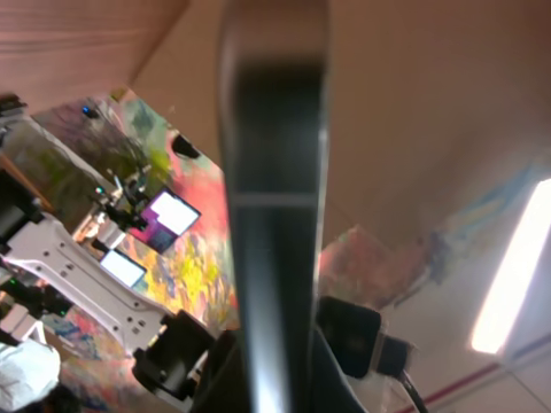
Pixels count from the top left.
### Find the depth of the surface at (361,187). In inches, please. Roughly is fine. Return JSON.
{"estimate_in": 37}

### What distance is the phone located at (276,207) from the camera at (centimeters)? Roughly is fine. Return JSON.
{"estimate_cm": 5}

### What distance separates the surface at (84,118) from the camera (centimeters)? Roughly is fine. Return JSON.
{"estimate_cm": 239}

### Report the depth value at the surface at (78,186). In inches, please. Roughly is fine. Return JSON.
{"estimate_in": 85}

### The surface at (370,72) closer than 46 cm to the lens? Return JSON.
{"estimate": false}

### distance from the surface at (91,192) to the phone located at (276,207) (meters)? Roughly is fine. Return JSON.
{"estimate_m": 2.25}

